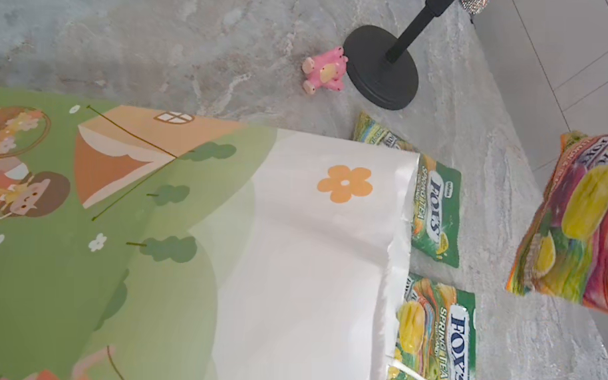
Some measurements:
Query: The point at x=63, y=64 is how far from the camera, in centimetres? Digits only.
Result: 42.4
Query: Is distance camera to the point at x=584, y=192 smaller than 70 cm?
Result: yep
Query: Given the point at x=468, y=86 and the point at x=66, y=254, return the one farther from the camera.
Result: point at x=468, y=86
Query: Estimate the distance from the camera to the point at x=68, y=0. [centimetres] Digits only.
Result: 45.1
Query: From the camera, how far is the point at x=82, y=22, in centimetres? Digits only.
Result: 44.8
